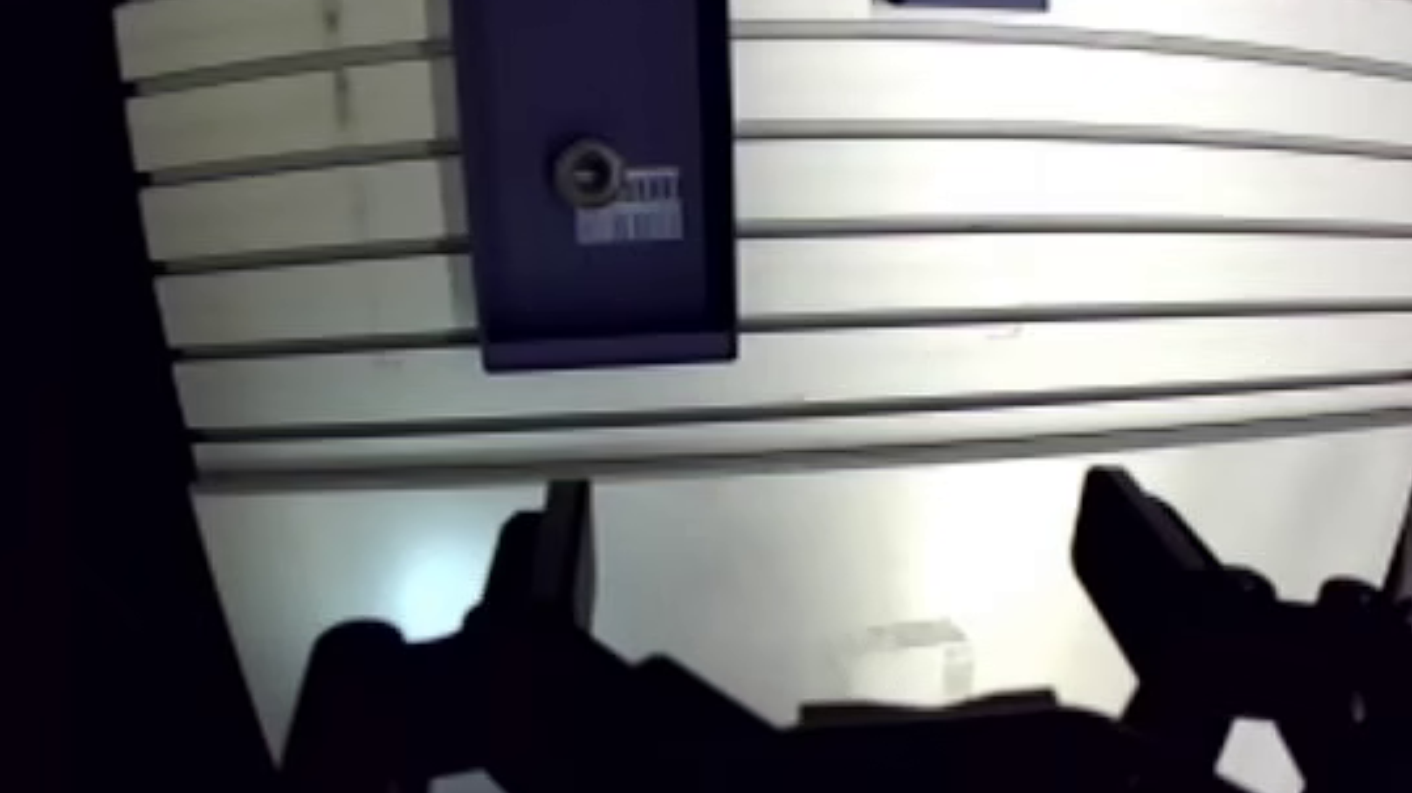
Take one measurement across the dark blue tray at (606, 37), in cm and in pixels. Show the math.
True span ≈ 12.7 cm
Edges: (458, 152), (730, 140)
Span in the image = √((730 − 458)² + (152 − 140)²) = 272 px
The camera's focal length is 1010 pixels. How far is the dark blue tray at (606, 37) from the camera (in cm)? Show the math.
Depth = focal length × true span ÷ span in the image = 1010 × 12.7 ÷ 272 = 47.2 cm
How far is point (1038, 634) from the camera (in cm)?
59.0
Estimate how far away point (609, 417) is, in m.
0.536
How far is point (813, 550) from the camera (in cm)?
56.0
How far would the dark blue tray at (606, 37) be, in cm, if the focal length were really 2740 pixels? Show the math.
Depth = focal length × true span ÷ span in the image = 2740 × 12.7 ÷ 272 = 127.9 cm
